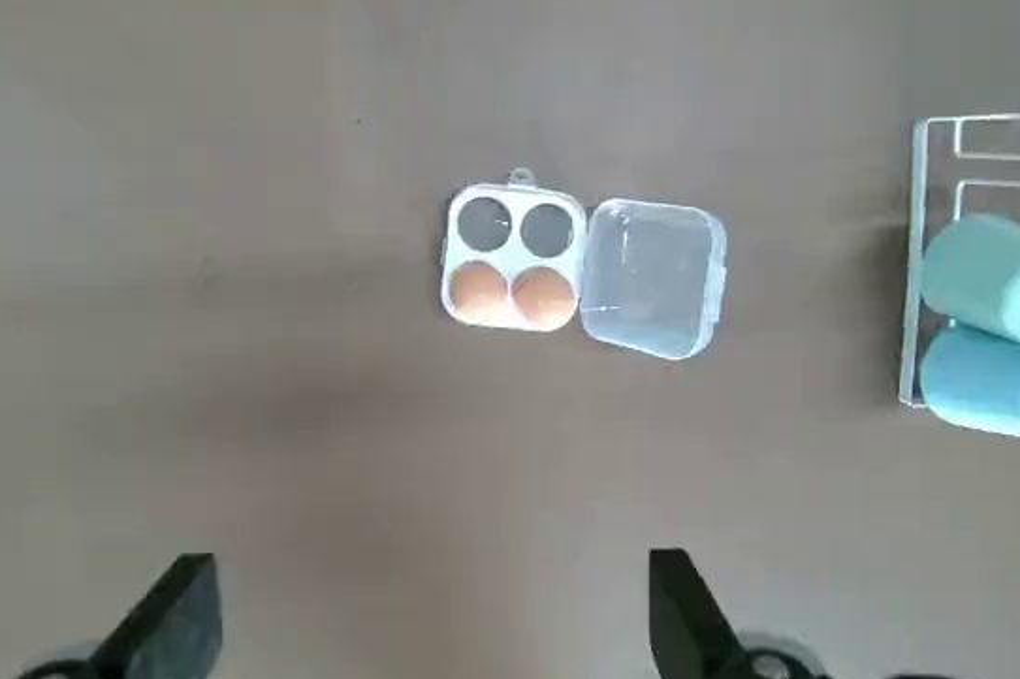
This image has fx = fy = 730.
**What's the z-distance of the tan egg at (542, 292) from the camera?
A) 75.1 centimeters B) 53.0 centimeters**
B) 53.0 centimeters

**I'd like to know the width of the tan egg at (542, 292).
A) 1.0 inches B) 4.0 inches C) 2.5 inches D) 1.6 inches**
D) 1.6 inches

